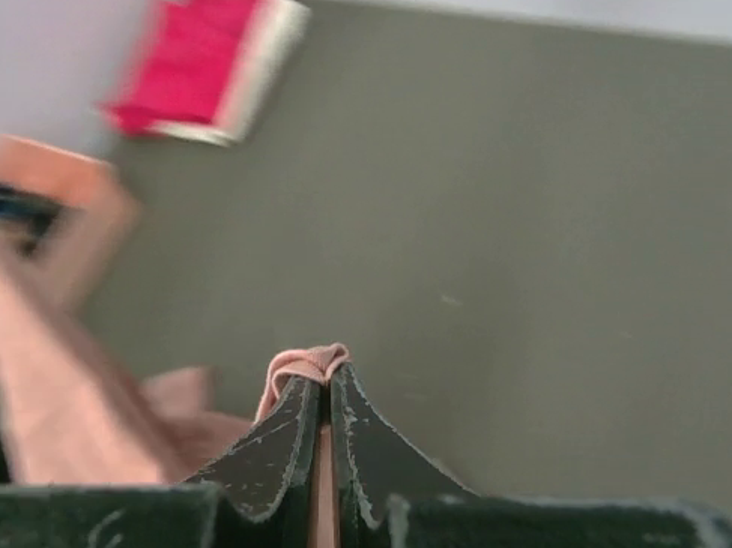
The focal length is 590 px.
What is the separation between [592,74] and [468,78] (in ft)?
0.46

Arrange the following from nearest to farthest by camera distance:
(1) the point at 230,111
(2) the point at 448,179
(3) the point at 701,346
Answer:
1. (3) the point at 701,346
2. (2) the point at 448,179
3. (1) the point at 230,111

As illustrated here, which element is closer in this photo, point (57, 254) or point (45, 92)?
point (57, 254)

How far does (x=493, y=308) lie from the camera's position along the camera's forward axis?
0.58m

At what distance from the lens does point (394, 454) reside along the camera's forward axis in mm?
88

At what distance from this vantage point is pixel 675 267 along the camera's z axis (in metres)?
0.56

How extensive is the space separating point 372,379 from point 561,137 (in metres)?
0.33

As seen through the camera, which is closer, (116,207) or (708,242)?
(708,242)

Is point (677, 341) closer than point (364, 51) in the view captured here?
Yes

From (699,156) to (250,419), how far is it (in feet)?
1.71

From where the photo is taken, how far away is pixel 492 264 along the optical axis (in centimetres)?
60.2

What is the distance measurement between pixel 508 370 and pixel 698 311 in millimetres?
174

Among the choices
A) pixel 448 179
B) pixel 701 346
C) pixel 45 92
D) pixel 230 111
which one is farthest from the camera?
pixel 45 92

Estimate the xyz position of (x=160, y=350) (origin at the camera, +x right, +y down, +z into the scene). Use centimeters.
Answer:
(-23.3, 8.7, 65.5)

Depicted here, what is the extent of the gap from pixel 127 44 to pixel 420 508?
107.3 cm

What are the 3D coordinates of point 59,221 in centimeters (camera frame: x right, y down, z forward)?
(-37.7, -6.5, 70.9)

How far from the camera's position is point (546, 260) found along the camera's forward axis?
58.9cm

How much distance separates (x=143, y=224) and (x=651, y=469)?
2.042ft

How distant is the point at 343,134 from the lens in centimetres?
72.5

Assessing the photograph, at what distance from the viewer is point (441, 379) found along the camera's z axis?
0.56 m

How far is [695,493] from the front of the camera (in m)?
0.47

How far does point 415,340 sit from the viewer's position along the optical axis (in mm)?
586

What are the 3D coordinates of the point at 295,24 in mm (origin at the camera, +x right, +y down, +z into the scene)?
(-100, -350, 833)
